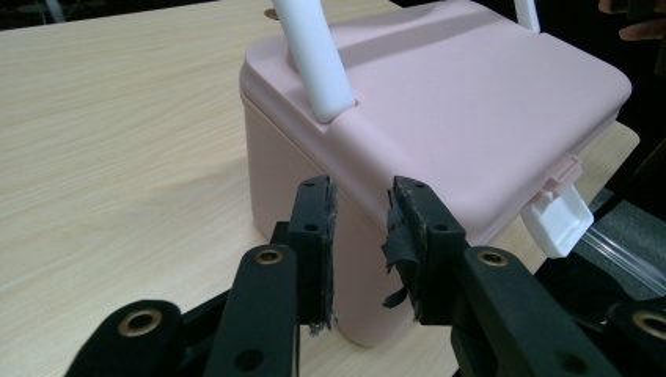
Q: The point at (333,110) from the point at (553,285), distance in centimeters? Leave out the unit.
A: 35.6
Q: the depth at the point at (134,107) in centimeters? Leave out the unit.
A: 35.8
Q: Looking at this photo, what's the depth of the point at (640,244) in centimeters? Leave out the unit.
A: 124.0
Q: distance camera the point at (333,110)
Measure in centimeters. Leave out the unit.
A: 15.2
